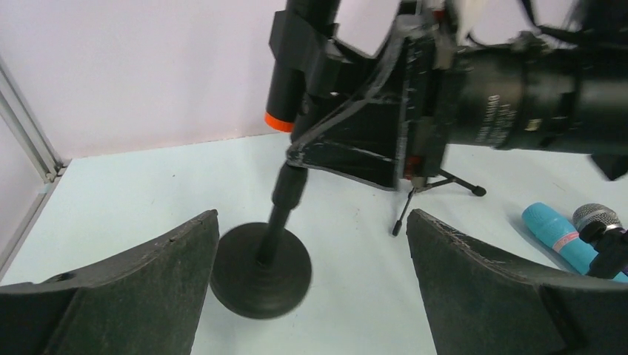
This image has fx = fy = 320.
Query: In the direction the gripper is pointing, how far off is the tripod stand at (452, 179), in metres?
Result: The approach depth from the fingertips to the tripod stand at (452, 179) is about 0.255 metres.
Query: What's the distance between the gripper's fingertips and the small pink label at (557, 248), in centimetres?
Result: The separation between the fingertips and the small pink label at (557, 248) measures 44.0 centimetres.
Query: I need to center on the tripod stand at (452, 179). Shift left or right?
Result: In this image, the tripod stand at (452, 179) sits on the gripper's right.
